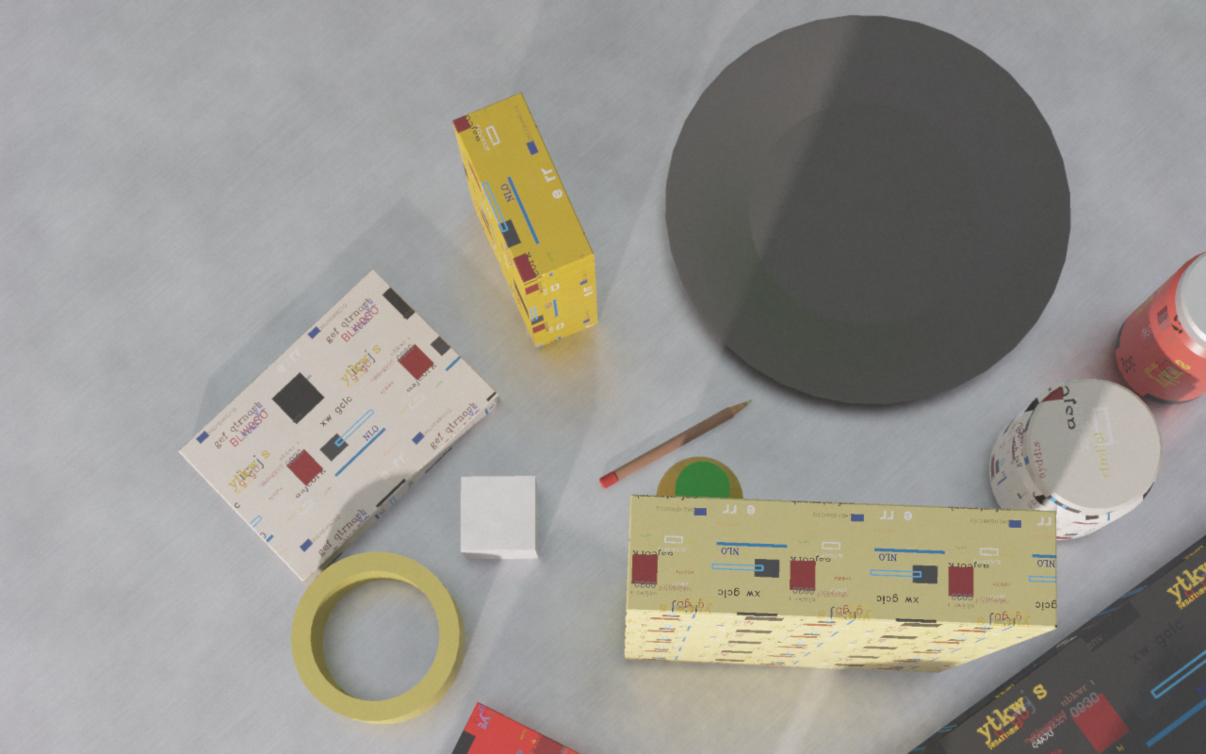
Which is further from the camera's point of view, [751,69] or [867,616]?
[751,69]

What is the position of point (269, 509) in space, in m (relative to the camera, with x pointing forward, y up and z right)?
(1.186, -0.080, -0.202)

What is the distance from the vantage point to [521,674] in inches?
46.75

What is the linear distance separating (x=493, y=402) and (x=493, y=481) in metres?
0.062

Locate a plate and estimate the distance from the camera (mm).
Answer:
(868, 209), 1243 mm

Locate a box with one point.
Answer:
(340,426)

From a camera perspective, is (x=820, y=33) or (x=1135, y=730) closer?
(x=1135, y=730)

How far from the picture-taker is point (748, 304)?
4.011 ft

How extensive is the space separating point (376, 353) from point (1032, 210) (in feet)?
1.384

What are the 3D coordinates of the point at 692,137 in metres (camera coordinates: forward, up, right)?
(1.239, 0.152, 0.057)

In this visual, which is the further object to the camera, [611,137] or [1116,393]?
[611,137]

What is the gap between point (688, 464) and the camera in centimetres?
110.3

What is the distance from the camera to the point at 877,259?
48.65 inches

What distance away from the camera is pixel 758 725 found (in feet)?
3.871

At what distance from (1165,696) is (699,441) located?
1.031ft

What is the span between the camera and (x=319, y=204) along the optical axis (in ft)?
4.103

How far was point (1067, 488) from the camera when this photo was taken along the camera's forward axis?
3.619 ft

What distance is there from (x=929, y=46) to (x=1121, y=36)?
13.0cm

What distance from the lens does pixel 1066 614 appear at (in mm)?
1192
